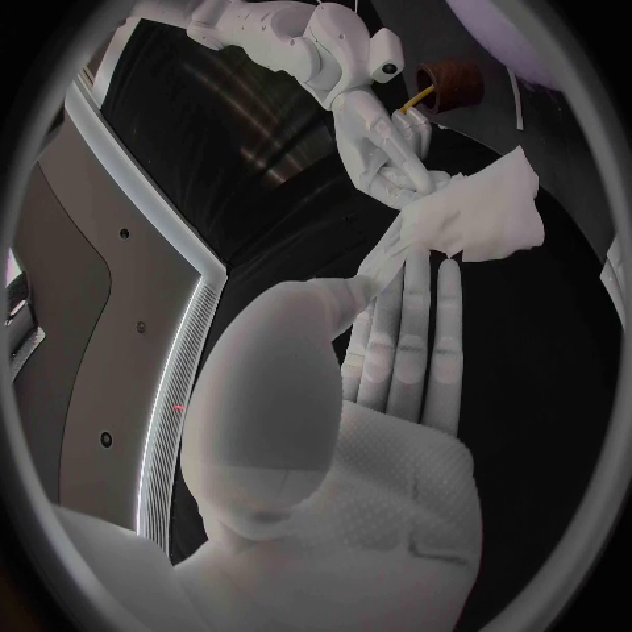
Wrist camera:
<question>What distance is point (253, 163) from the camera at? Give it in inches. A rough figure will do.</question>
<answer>Looks like 40 in.</answer>
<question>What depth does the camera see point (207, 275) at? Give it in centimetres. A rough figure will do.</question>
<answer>It's roughly 135 cm from the lens.</answer>
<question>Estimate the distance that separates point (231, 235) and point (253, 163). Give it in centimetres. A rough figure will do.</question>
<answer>Just about 54 cm.</answer>
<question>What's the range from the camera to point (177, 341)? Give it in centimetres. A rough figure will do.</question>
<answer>102 cm.</answer>
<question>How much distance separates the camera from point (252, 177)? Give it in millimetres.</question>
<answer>About 1067 mm from the camera.</answer>
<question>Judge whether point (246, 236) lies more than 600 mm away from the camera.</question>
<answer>yes</answer>
